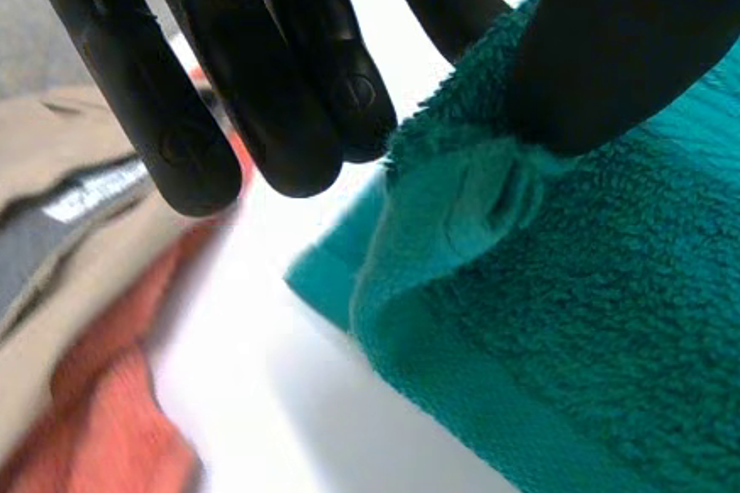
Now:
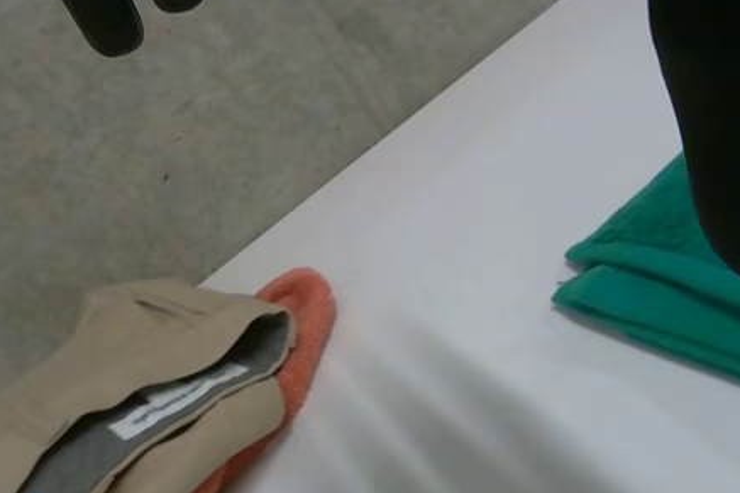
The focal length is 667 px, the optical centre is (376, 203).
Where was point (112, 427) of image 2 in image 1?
[47, 211]
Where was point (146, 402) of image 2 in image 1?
[79, 184]
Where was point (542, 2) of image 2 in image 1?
out of view
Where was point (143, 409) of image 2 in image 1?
[77, 191]
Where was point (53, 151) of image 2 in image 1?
out of view
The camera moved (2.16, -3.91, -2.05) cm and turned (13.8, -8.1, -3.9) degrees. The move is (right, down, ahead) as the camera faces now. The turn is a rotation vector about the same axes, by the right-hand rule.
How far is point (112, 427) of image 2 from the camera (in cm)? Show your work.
In image 1: (47, 211)
Lens distortion: small
Without the rotation = (47, 211) rotated by (-13.8, 8.1, 3.9) degrees = (145, 351)
Disparity in y = 351 - 427 = -76 px
Pixels from centre = 351 - 203 = 148 px
Depth = (focal length · move down - pixels from centre · move ahead) / disparity = (667 · (-3.91) - 148 · (-2.05)) / (-76) = (-2607.97 - (-303.4)) / (-76) = -2304.57 / (-76) = 30.3 cm
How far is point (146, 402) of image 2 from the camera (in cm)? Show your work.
In image 1: (79, 184)
Lens distortion: small
Without the rotation = (79, 184) rotated by (-13.8, 8.1, 3.9) degrees = (178, 327)
Disparity in y = 327 - 402 = -75 px
Pixels from centre = 327 - 203 = 124 px
Depth = (focal length · move down - pixels from centre · move ahead) / disparity = (667 · (-3.91) - 124 · (-2.05)) / (-75) = (-2607.97 - (-254.2)) / (-75) = -2353.77 / (-75) = 31.4 cm
